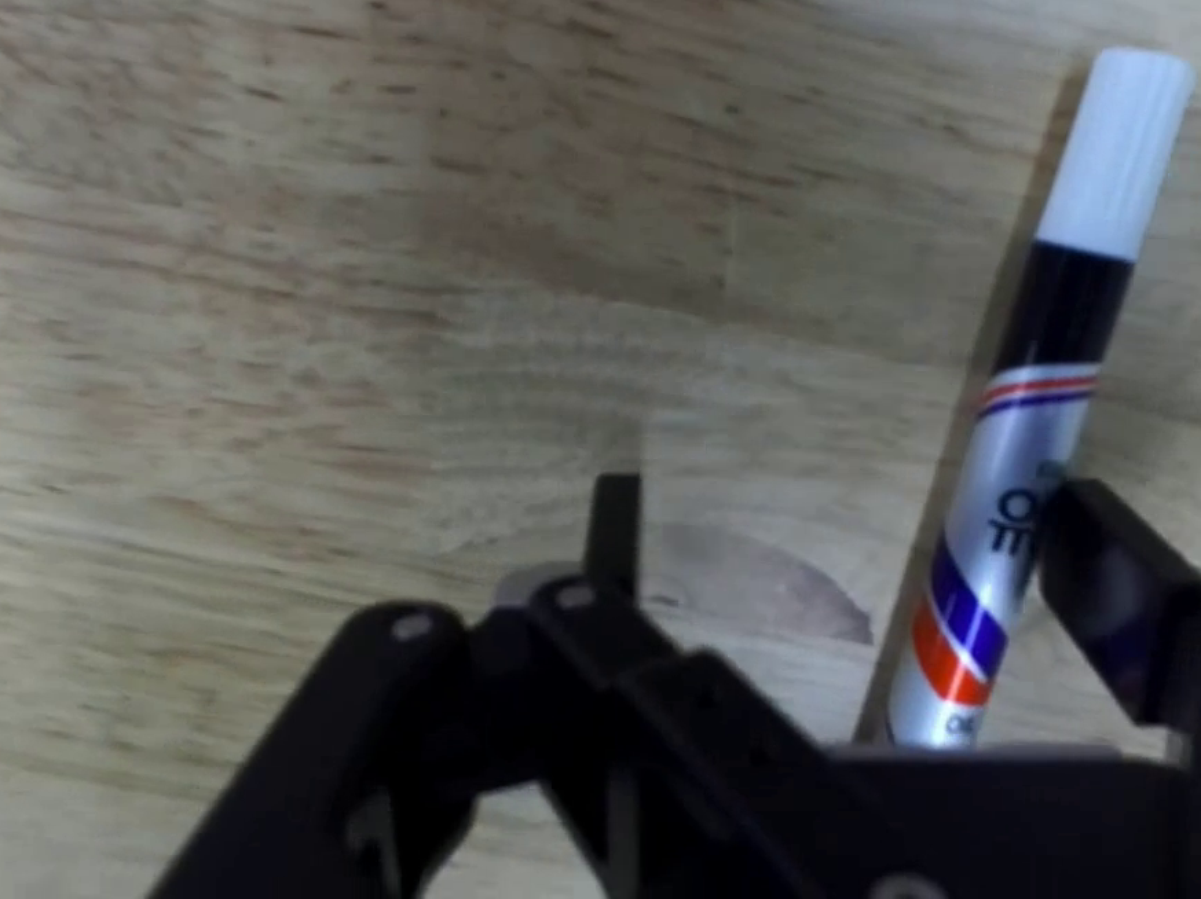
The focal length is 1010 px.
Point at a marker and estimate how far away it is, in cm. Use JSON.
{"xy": [1086, 243], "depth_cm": 14.7}
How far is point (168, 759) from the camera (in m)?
0.189
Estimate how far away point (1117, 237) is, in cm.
14.6
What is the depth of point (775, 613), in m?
0.177
